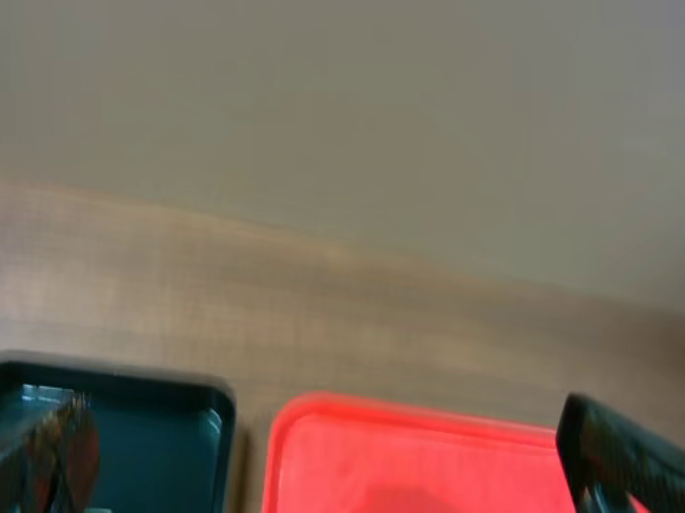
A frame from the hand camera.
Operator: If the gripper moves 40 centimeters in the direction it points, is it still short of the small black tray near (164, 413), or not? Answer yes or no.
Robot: no
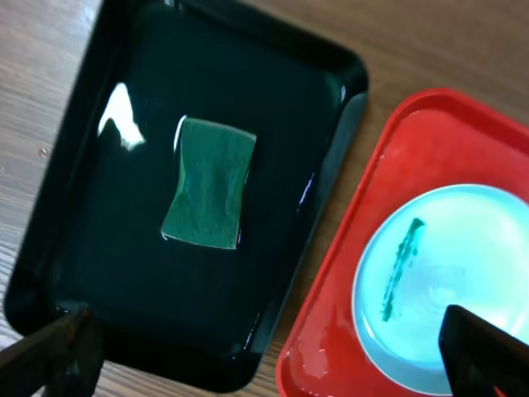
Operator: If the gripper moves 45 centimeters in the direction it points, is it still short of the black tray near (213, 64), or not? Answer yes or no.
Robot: no
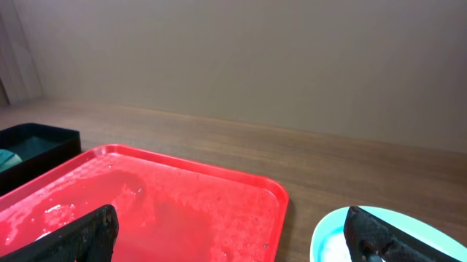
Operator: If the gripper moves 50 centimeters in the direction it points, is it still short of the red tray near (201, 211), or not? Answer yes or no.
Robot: no
